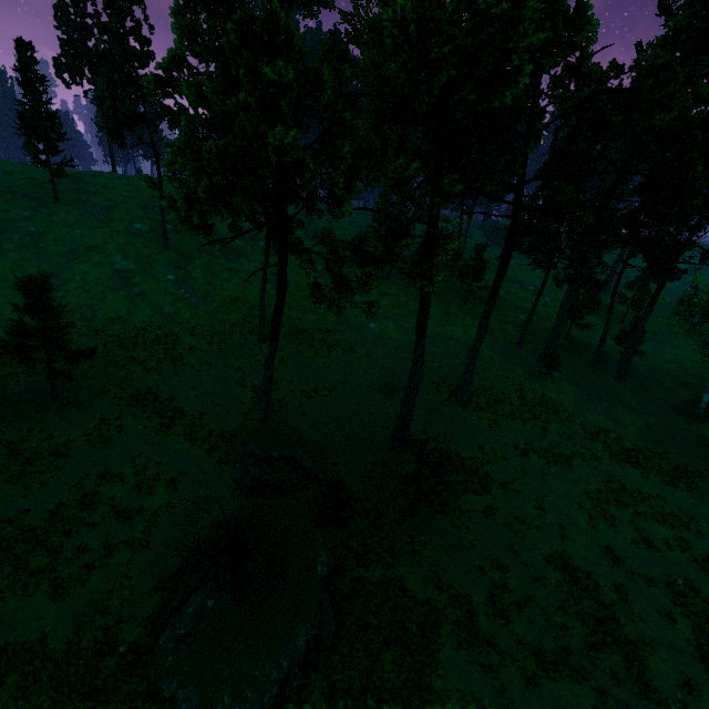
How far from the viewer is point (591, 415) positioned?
3356 cm

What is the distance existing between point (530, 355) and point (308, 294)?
93.5 feet

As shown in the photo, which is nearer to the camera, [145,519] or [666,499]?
[145,519]

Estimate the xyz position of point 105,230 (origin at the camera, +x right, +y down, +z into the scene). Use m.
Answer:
(-31.15, -15.47, 44.41)

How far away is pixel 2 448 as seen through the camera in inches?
780

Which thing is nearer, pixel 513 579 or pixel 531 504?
pixel 513 579

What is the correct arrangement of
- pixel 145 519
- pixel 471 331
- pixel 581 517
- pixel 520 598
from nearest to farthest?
1. pixel 520 598
2. pixel 145 519
3. pixel 581 517
4. pixel 471 331

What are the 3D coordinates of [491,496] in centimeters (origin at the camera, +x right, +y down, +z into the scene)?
(854, 889, 2214)

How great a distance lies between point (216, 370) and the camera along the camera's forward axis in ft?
103

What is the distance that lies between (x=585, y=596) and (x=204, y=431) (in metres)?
23.0

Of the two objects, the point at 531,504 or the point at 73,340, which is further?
the point at 73,340

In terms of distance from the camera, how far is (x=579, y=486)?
23.8m

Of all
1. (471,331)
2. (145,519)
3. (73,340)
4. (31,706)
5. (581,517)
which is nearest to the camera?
(31,706)

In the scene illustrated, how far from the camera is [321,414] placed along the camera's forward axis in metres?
28.1

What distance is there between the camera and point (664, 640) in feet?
51.1

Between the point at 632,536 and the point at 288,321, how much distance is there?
110ft

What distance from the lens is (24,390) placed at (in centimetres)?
2508

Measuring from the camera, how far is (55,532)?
54.9 ft

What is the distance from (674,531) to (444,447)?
1392cm

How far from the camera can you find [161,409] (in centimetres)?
2619

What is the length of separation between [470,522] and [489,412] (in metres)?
12.5

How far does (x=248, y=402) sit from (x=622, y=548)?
25.6 m

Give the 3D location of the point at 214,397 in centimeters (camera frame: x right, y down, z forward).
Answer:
(-1114, 339, 2817)
